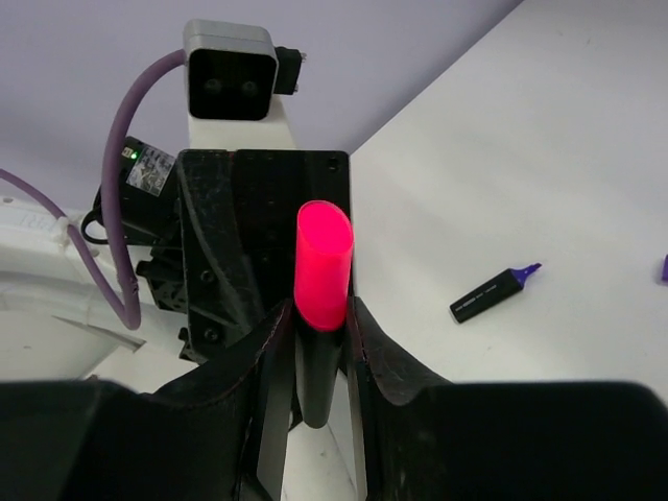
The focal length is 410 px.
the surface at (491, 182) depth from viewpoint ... 50.4 centimetres
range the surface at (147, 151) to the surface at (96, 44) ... 37.8 centimetres
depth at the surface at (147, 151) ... 26.0 centimetres
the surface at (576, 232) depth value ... 40.9 centimetres
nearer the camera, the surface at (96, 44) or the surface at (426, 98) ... the surface at (96, 44)
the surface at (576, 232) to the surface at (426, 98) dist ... 36.2 centimetres
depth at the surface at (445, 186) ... 54.2 centimetres
